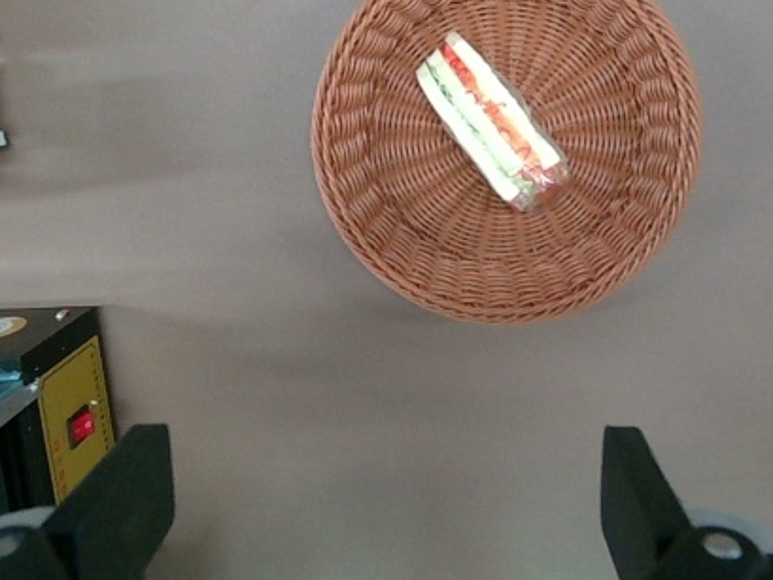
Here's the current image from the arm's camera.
**Question:** gripper aperture needed for the sandwich? Reply in plain English.
**Answer:** The span of the sandwich from edge to edge is 5.1 centimetres.

**Question:** From the camera, how far is the sandwich? Reply in plain English.
**Answer:** From the viewpoint of this photo, the sandwich is 51.0 centimetres away.

